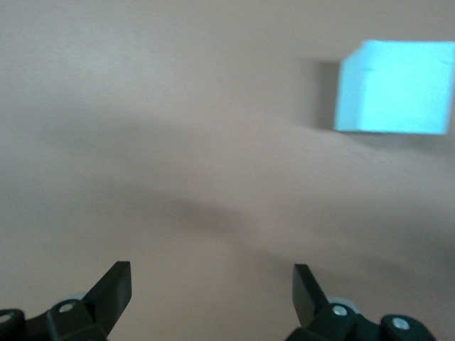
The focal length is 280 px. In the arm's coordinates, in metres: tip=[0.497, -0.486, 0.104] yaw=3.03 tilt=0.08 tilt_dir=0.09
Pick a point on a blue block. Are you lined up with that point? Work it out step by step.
Blue block: pixel (395, 84)
Spot straight below the gripper: (228, 223)
Error right in the image: about 0.129 m
Error up in the image: about 0.119 m
Image right, in the arm's axes = (cos(yaw), sin(yaw)) = (cos(3.03), sin(3.03)) = (-0.994, 0.111)
Image up, in the arm's axes = (-sin(yaw), cos(yaw)) = (-0.111, -0.994)
Move = error right * image right + error up * image up = 0.129 * (-0.994, 0.111) + 0.119 * (-0.111, -0.994) = (-0.141, -0.104) m
New position = tip + move = (0.497, -0.486) + (-0.141, -0.104) = (0.356, -0.590) m
Length of the move = sqrt((-0.141)^2 + (-0.104)^2) = 0.175 m
Lined up (within 0.02 m)? 0.175 >= 0.02, so no
